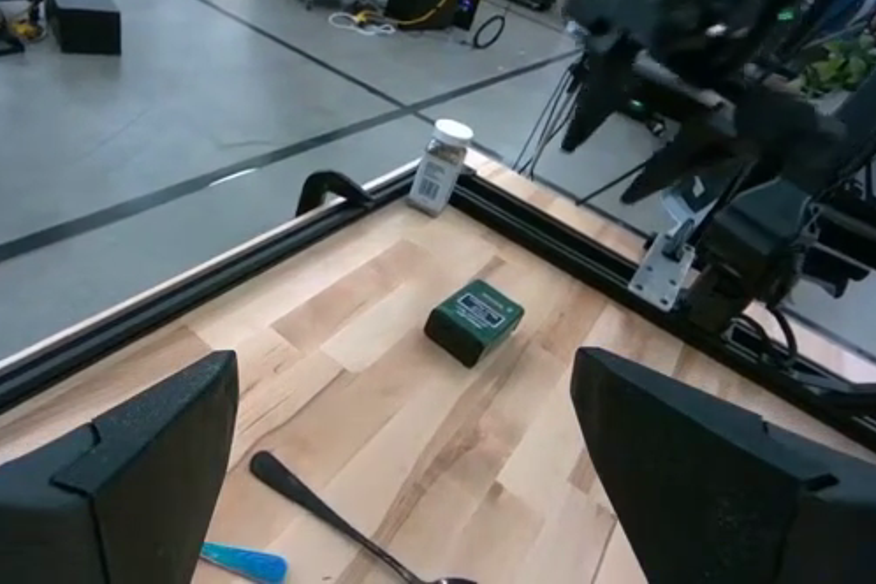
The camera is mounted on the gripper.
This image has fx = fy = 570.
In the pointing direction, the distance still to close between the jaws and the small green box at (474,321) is 371 mm.
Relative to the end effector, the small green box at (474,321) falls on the right.
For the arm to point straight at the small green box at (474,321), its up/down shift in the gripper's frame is 160 mm down.
